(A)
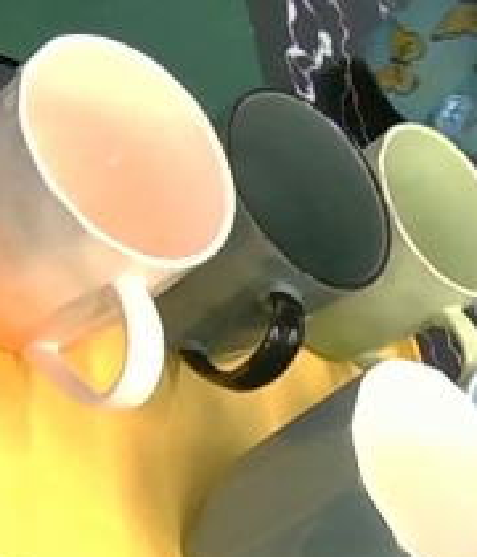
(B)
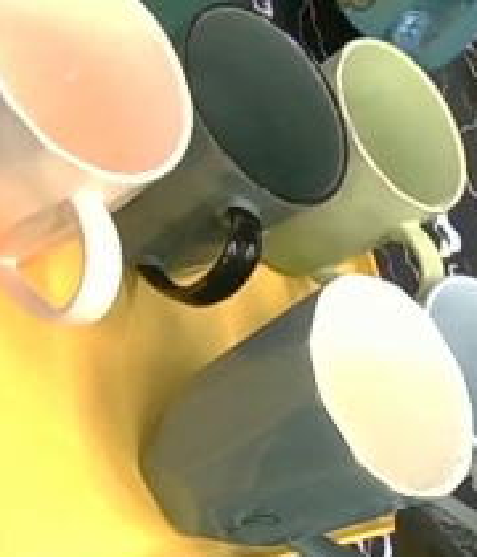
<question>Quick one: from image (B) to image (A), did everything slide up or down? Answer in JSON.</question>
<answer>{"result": "down"}</answer>
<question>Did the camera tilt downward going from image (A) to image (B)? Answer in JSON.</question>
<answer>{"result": "yes"}</answer>
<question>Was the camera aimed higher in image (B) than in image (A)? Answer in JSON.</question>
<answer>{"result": "no"}</answer>
